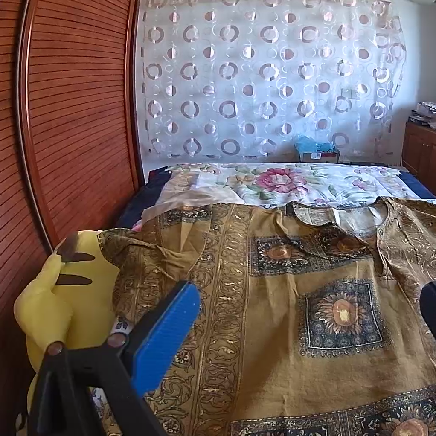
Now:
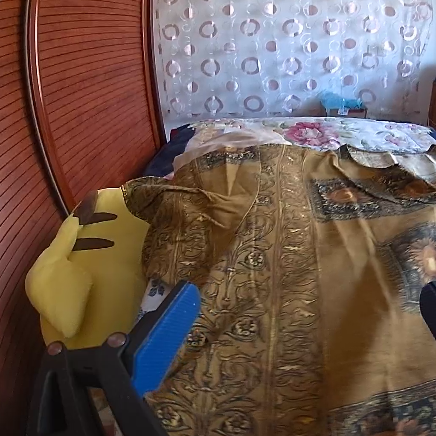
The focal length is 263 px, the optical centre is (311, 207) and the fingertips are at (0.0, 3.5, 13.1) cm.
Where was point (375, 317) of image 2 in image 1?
[277, 358]
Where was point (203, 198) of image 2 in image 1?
[159, 253]
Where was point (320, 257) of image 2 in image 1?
[247, 306]
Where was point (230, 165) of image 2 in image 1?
[185, 223]
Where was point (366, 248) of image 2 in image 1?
[287, 301]
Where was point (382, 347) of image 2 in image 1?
[278, 381]
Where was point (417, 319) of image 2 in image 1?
[319, 362]
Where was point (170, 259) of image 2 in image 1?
[132, 301]
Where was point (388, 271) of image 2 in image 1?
[299, 321]
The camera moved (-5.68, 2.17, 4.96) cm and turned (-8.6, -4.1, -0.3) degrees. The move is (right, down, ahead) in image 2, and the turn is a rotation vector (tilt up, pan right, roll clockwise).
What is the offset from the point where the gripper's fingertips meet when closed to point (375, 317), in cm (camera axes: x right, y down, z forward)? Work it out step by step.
Same point in image 1: (277, 358)
Lens distortion: too large to triangulate
Estimated depth ≈ 17.0 cm
Right of the camera ≈ 4.5 cm
Down from the camera ≈ 7.7 cm
From the fingertips = (right, down, depth) − fingertips = (4.5, 7.7, 17.0) − (0.0, 3.5, 13.1) = (4.5, 4.2, 3.9) cm
Would the fingertips close on that exact spot? no
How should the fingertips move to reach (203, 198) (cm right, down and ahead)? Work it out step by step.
Same point in image 1: (159, 253)
Lens distortion: too large to triangulate
Estimated depth ≈ 25.3 cm
Right of the camera ≈ -11.0 cm
Down from the camera ≈ -1.0 cm
From the fingertips = (right, down, depth) − fingertips = (-11.0, -1.0, 25.3) − (0.0, 3.5, 13.1) = (-11.0, -4.5, 12.2) cm
Would the fingertips close on that exact spot? no
